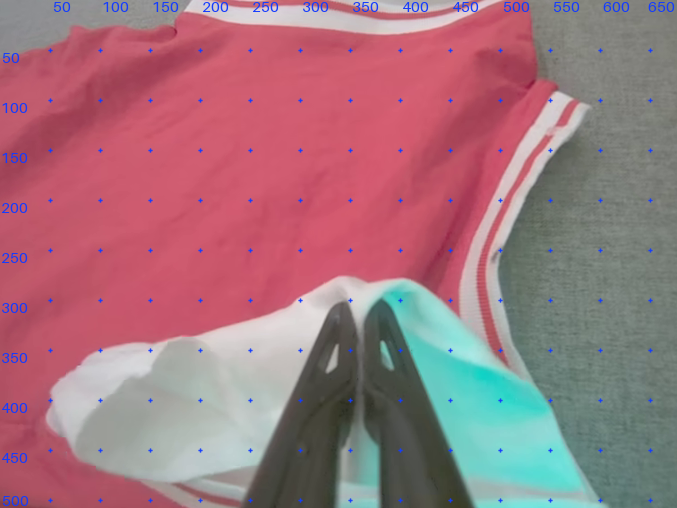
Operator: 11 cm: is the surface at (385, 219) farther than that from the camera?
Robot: Yes
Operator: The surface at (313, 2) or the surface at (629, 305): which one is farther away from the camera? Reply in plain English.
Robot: The surface at (313, 2) is deeper.
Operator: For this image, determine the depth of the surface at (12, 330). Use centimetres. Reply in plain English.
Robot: Close to 18.0 cm.
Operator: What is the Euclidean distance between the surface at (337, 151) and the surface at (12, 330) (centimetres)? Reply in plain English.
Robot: I get 15.0 cm.
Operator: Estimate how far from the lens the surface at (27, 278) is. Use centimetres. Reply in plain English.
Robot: The depth is 18.7 cm.
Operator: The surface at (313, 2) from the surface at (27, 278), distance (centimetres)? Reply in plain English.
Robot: ~17.3 cm
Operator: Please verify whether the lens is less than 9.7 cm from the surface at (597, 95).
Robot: No
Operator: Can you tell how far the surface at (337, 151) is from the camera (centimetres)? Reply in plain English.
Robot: The depth is 17.4 cm.
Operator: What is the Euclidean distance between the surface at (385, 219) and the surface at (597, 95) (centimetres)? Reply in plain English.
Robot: It's about 10.0 cm.
